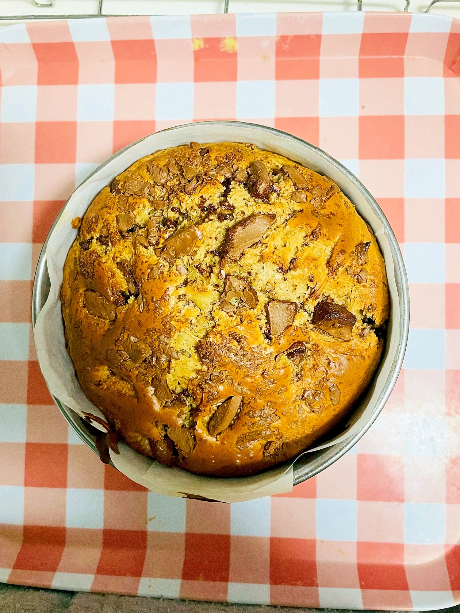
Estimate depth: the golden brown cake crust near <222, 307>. Roughly 12.2 inches from the viewpoint.
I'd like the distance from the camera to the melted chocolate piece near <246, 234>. About 12.3 inches from the camera.
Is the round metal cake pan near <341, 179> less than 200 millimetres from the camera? No.
